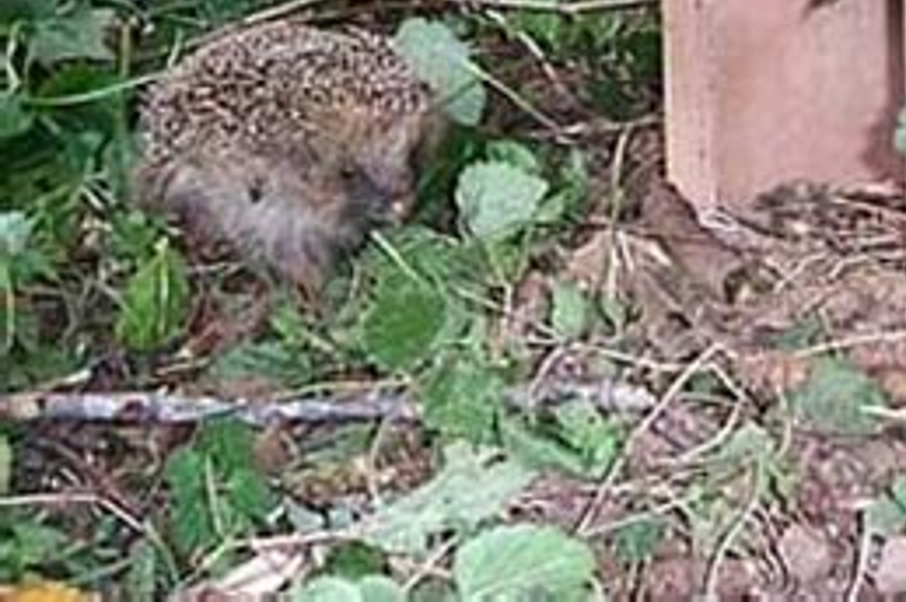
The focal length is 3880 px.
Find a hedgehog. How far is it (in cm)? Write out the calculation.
Pixel: (285, 145)
Opposite edges: (134, 173), (439, 120)
Size in pixels = sqrt((439 - 134)**2 + (173 - 120)**2) = 310 px
Physical size ~ 20.5 cm
Distance from the camera = focal length * physical size / size in pixels = 3880 * 20.5 / 310 = 256.6 cm
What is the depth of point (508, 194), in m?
2.18
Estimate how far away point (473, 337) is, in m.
2.08
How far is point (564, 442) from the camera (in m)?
1.96
